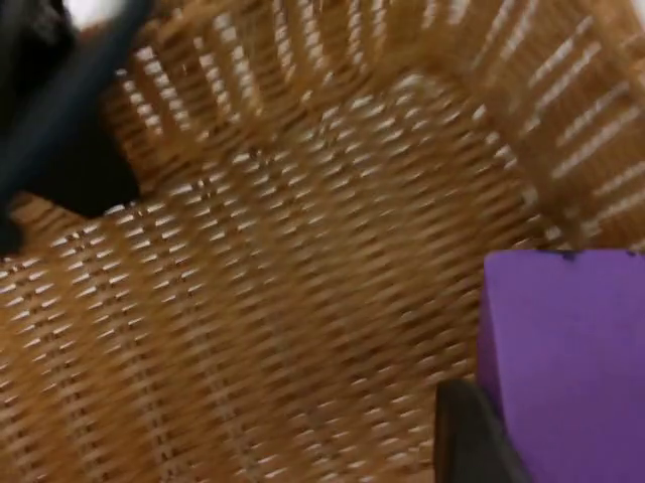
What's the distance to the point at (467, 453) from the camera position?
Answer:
It's roughly 8.8 centimetres from the lens.
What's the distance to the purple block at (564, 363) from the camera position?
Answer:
It's roughly 10.4 centimetres from the lens.
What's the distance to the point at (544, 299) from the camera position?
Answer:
It's roughly 11.1 centimetres from the lens.
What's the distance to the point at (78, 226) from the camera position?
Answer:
It's roughly 26.0 centimetres from the lens.
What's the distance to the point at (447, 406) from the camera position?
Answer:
It's roughly 10.5 centimetres from the lens.
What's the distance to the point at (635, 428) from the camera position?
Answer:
It's roughly 9.6 centimetres from the lens.
